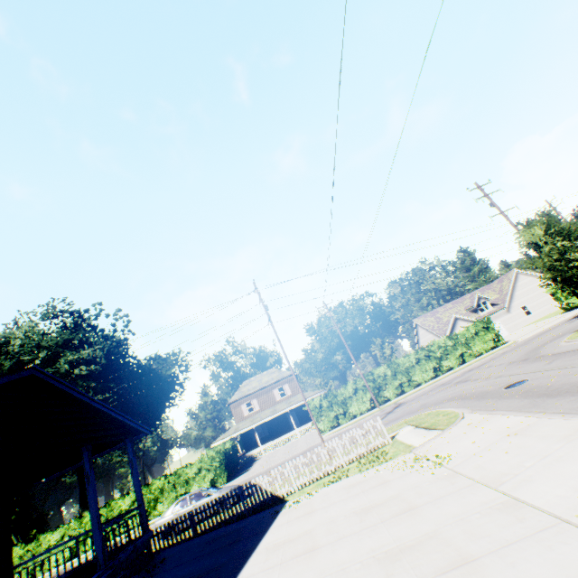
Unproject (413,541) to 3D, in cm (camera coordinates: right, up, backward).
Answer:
(239, -486, -556)

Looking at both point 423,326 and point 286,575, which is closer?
point 286,575

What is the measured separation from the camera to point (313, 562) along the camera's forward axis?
6129 mm

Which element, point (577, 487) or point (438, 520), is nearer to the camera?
point (577, 487)

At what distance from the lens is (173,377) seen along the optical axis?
53.7 meters

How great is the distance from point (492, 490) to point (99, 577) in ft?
34.1

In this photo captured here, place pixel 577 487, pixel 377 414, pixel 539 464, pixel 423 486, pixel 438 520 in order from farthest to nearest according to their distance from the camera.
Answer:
pixel 377 414 → pixel 423 486 → pixel 539 464 → pixel 438 520 → pixel 577 487

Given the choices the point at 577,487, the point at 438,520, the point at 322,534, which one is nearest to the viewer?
the point at 577,487

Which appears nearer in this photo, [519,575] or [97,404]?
[519,575]

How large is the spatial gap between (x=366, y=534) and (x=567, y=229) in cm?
1882

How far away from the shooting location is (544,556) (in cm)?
408

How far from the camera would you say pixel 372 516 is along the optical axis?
284 inches

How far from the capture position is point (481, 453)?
8.24m

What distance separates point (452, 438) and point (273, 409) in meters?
32.5

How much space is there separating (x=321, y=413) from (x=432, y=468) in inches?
855

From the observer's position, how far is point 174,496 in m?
26.9

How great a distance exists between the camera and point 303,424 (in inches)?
1587

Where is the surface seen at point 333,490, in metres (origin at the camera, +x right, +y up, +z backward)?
(1.58, -7.12, -10.19)

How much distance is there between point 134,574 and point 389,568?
1004cm

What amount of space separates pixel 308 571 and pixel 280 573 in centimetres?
75

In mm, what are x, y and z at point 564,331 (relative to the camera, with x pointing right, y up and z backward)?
(20421, -3175, -21391)

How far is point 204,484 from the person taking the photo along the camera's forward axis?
1065 inches

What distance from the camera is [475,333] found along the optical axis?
103ft
